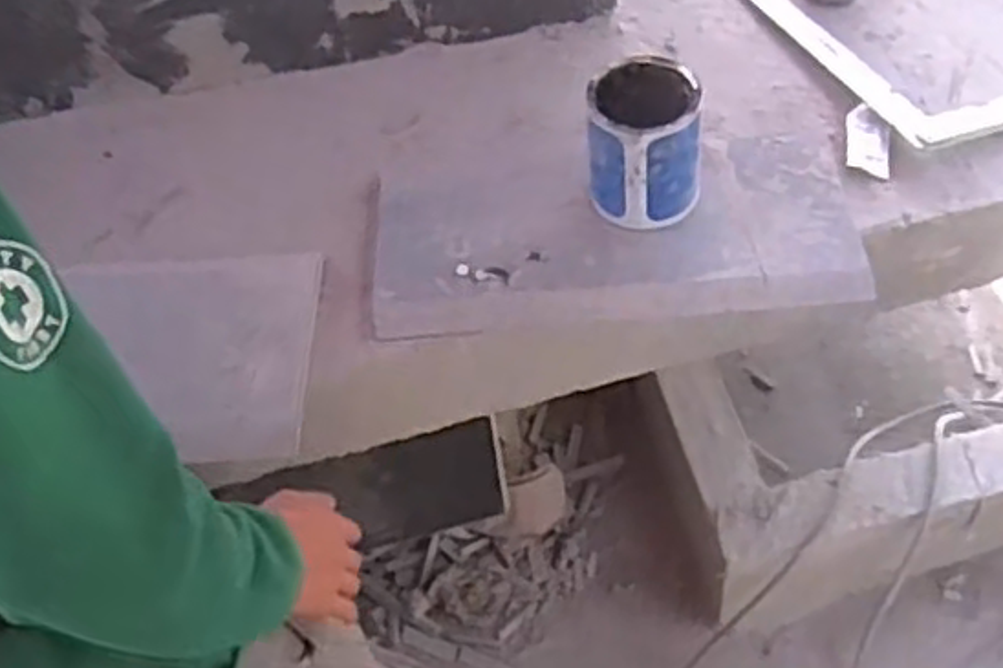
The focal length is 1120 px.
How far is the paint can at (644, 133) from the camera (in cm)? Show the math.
Edge pixels: (644, 55), (644, 231)
Physical size ≈ 15.8 cm
Size in the image = 231 − 55 = 176 px
Distance = focal length × physical size / size in the image = 1120 × 15.8 / 176 = 100.5 cm
